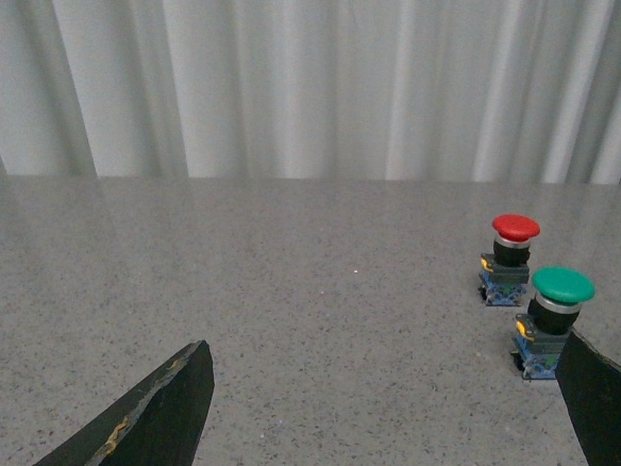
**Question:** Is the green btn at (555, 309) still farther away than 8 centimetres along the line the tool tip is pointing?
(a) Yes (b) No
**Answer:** a

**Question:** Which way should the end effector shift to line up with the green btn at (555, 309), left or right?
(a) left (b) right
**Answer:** b

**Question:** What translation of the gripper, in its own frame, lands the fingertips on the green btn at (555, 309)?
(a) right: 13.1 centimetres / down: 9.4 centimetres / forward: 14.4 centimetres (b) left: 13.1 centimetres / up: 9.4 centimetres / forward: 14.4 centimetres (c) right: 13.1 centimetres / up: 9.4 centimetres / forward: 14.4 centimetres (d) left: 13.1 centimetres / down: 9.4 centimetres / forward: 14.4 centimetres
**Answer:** a

